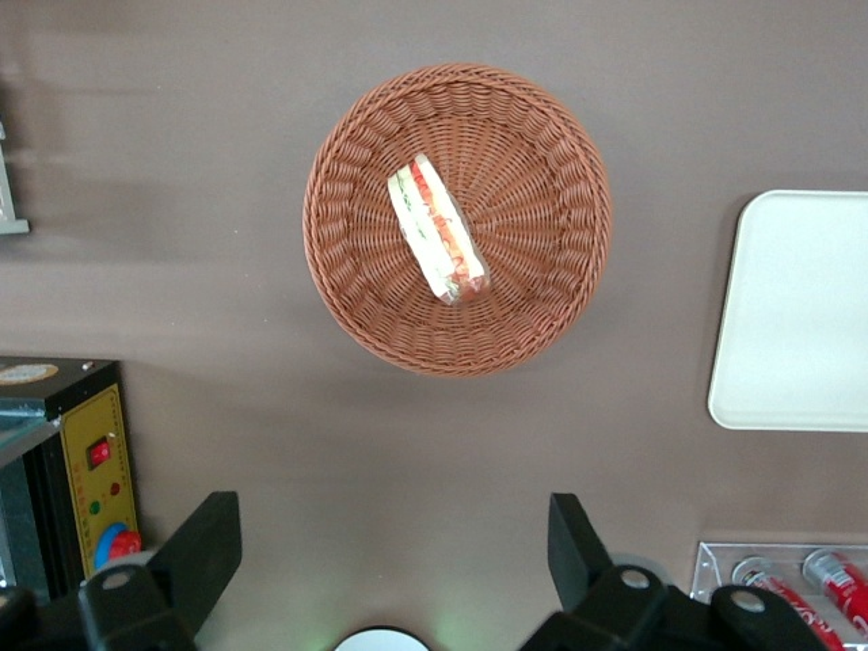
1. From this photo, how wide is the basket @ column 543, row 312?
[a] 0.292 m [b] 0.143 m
a
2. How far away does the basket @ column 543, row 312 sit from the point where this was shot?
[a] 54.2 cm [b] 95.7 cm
a
